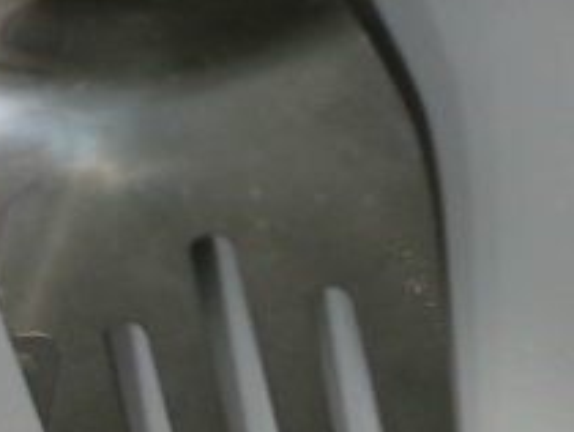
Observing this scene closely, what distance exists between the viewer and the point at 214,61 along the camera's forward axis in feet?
0.228

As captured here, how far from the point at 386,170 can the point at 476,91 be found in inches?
0.45

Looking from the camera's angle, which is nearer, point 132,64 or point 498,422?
point 132,64

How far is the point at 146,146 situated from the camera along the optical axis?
2.90 inches

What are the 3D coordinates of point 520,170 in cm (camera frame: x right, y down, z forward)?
(2.3, -0.4, 8.1)

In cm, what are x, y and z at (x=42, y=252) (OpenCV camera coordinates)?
(-2.3, 0.3, 7.9)

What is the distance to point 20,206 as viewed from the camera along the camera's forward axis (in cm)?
7.6

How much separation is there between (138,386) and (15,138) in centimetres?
2.9

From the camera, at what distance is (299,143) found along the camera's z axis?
7.4cm

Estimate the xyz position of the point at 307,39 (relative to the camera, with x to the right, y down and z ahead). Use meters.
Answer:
(0.002, -0.015, 0.069)

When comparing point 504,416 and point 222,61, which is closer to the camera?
point 222,61

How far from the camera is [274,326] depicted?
84 millimetres

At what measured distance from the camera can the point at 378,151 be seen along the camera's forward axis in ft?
0.245

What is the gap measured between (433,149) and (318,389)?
0.092 feet

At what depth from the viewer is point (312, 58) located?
0.070 m

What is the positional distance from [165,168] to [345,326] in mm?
25

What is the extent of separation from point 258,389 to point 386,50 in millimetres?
38

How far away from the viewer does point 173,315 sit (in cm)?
8.3

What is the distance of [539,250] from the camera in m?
0.085
